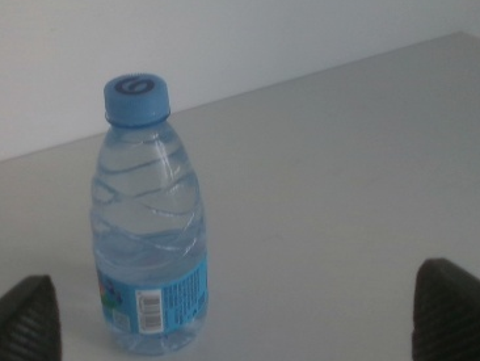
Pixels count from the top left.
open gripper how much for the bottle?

66 mm

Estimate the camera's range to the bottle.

320 mm

